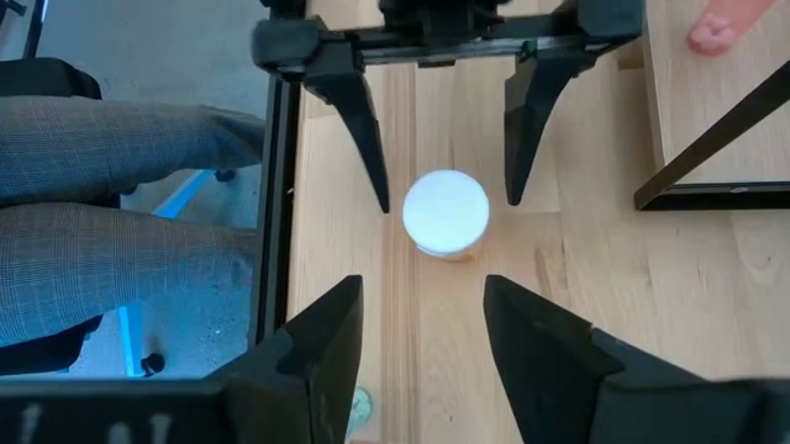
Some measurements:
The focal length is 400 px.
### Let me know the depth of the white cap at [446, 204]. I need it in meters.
0.213 m from the camera.

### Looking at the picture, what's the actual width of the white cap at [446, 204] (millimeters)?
About 45 mm, judging by the image.

